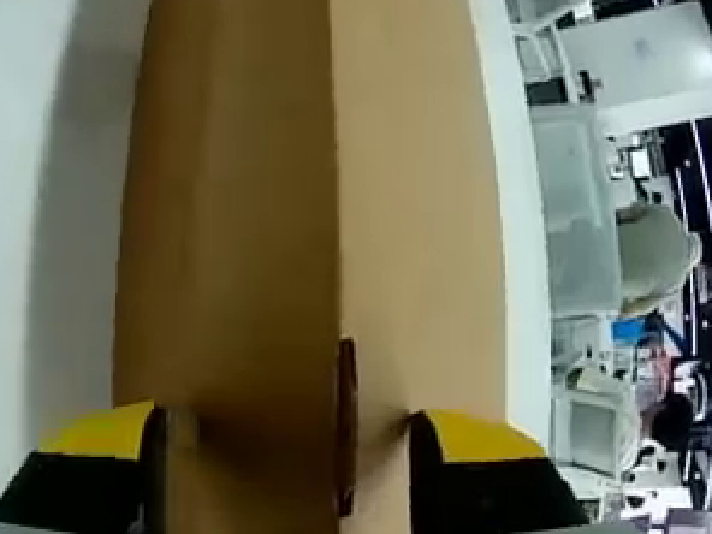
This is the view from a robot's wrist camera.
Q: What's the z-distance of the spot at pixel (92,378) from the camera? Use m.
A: 0.154
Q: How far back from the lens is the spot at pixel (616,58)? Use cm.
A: 422.3
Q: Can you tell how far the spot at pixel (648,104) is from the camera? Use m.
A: 4.149
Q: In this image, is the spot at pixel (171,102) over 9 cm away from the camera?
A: yes
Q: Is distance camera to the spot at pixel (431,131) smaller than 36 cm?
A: yes
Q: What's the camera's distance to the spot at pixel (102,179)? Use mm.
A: 161
